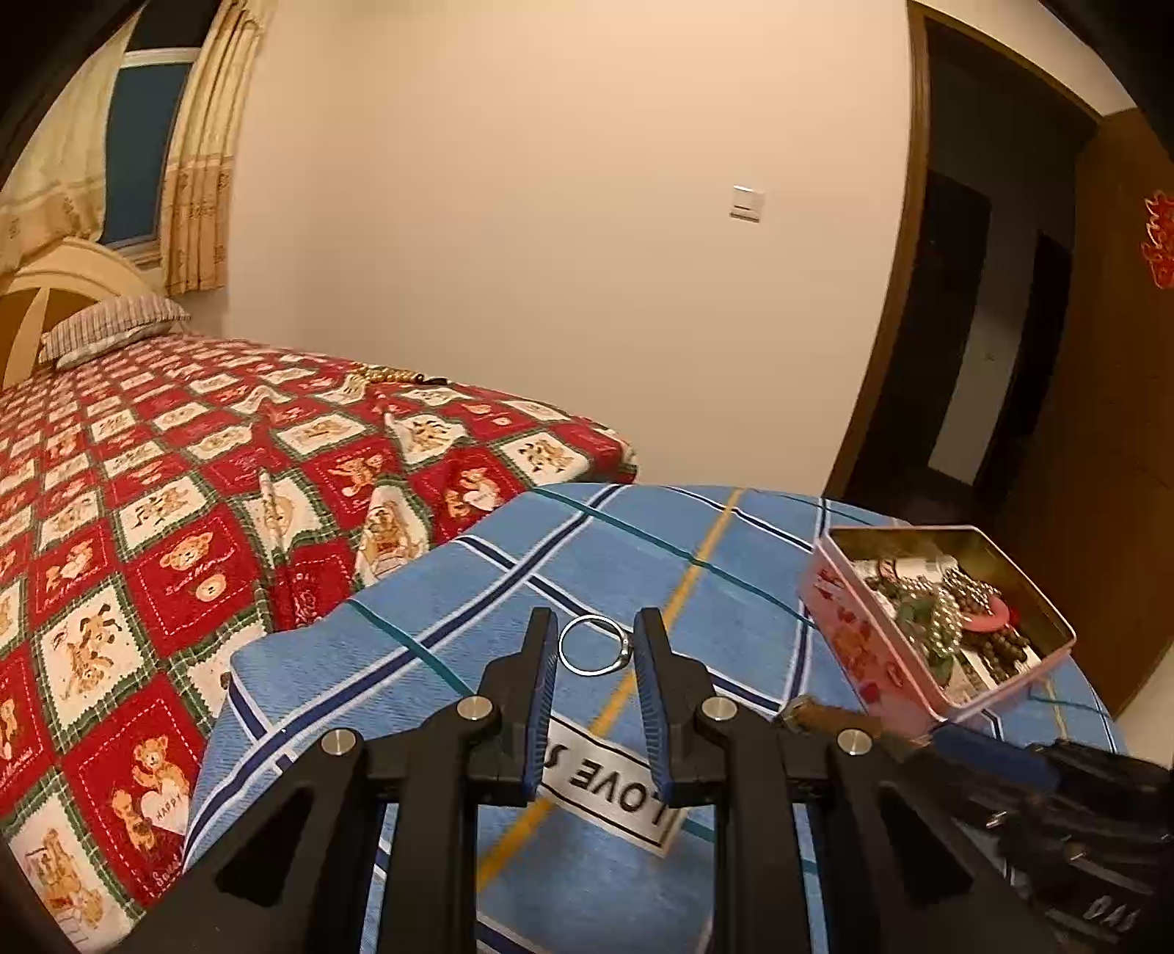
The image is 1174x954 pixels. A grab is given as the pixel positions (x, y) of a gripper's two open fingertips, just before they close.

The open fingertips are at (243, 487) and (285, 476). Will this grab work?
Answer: Yes

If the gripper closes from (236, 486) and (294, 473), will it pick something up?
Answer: Yes

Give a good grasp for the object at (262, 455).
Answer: [[247, 483], [283, 476]]

